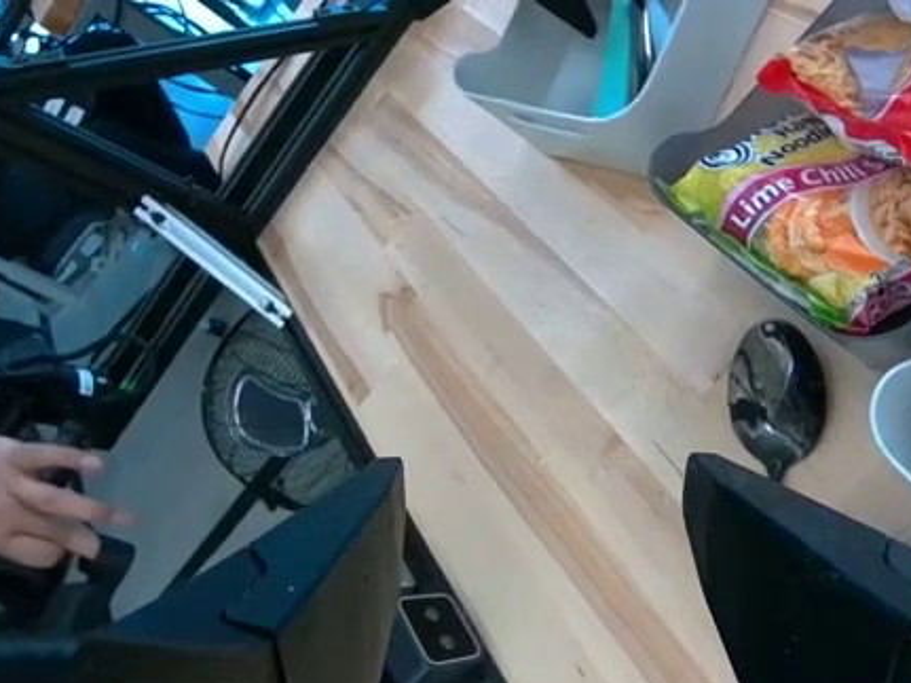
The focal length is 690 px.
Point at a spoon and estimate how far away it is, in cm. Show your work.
Position in the image: (772, 398)
Edges: (728, 399), (825, 399)
Span in pixels = 825 − 728 = 97 px
Real span ≈ 4.2 cm
Depth = focal length × real span / span in pixels = 690 × 4.2 / 97 = 29.9 cm
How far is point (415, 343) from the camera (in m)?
0.49
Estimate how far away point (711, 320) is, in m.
0.36
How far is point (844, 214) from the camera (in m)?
0.26
